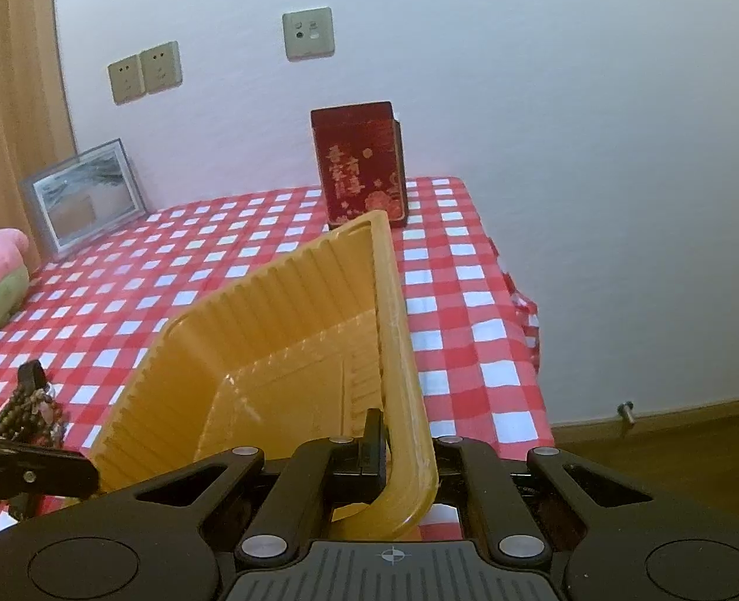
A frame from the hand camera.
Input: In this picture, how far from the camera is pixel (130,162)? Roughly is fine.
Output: 78 cm
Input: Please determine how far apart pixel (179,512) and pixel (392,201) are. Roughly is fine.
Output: 52 cm
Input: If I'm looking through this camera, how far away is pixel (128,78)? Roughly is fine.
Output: 69 cm
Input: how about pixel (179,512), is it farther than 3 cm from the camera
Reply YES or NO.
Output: YES
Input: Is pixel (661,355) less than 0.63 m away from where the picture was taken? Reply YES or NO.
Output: NO
